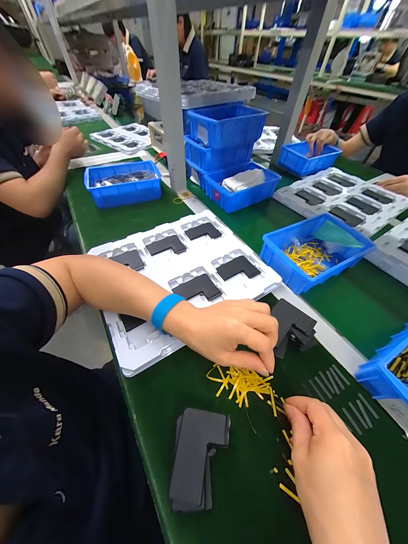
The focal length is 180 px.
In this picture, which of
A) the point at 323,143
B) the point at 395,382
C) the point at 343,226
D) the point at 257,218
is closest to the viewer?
the point at 395,382

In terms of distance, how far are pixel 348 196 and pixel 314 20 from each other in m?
0.482

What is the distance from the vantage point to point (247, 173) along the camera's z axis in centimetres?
55.5

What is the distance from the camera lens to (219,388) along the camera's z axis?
0.261 metres

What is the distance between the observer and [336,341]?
0.312 metres

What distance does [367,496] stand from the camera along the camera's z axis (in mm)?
139

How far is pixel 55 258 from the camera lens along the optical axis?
27.1 centimetres

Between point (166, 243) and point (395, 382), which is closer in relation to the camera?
point (395, 382)

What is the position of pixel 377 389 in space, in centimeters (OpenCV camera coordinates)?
(23.9, 16.2, 24.9)

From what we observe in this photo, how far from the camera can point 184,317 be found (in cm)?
23.5

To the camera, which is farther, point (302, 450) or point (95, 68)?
point (95, 68)

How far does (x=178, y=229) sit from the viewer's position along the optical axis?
17.88 inches

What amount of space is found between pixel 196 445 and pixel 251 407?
8.5cm

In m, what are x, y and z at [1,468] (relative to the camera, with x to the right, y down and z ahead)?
(-0.145, 0.141, 0.129)

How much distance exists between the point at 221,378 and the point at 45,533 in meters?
0.205

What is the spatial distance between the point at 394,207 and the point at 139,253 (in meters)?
0.733

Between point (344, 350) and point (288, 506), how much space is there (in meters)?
0.217

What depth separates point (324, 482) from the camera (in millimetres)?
148

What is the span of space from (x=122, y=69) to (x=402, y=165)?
2419 mm

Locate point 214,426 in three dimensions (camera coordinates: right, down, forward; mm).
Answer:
(13, 187, 218)

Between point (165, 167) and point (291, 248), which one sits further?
point (165, 167)

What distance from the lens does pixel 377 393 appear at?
0.821 feet

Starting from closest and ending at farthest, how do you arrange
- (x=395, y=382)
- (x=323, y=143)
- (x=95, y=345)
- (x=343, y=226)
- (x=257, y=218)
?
(x=395, y=382)
(x=343, y=226)
(x=257, y=218)
(x=323, y=143)
(x=95, y=345)
